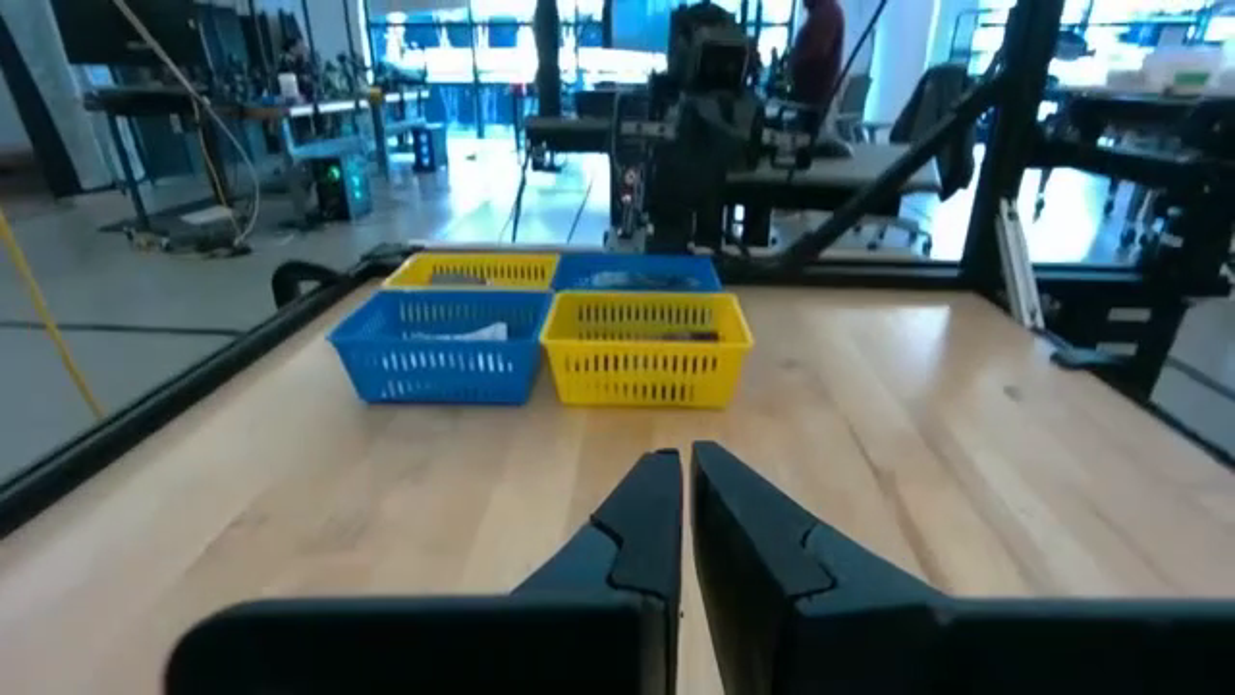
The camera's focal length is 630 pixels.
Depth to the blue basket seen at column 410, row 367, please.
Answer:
45.7 centimeters
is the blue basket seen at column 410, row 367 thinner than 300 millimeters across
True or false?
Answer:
true
